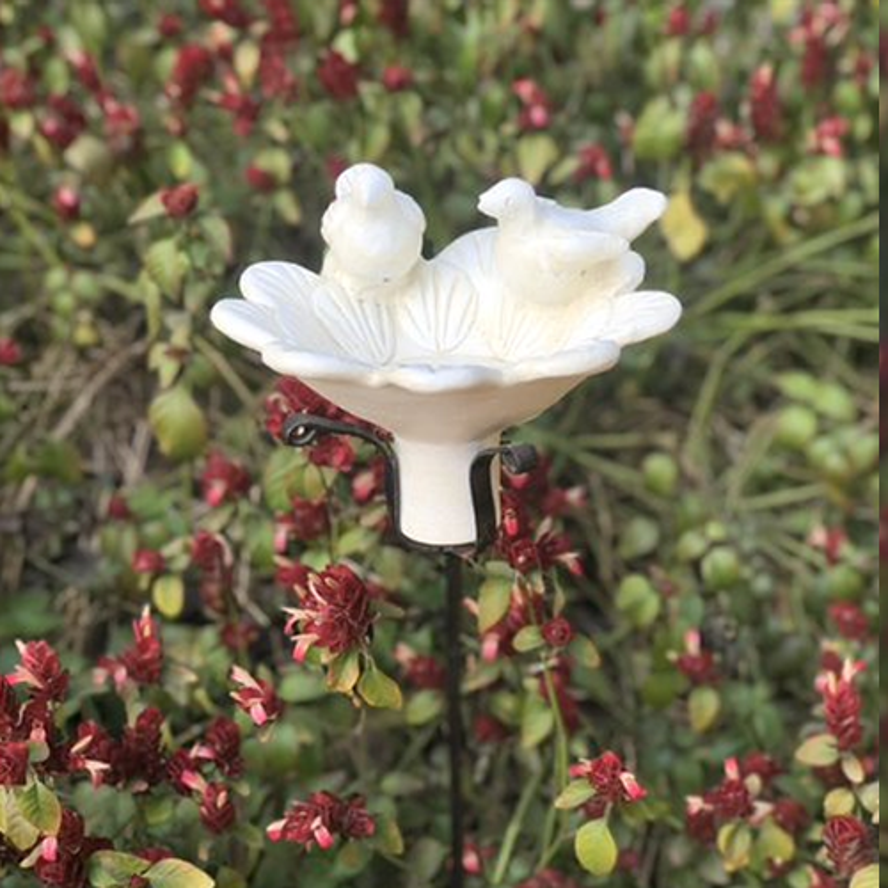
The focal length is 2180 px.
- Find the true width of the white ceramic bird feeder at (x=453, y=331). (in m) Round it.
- About 0.15 m across.
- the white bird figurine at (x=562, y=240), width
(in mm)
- Best guess: 37 mm.
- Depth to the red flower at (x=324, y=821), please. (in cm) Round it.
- 82 cm.
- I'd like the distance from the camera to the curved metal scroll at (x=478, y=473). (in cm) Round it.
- It's about 79 cm away.
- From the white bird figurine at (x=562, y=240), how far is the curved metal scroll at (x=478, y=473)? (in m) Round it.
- It comes to 0.09 m.
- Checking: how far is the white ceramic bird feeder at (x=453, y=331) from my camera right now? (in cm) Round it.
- That's 83 cm.
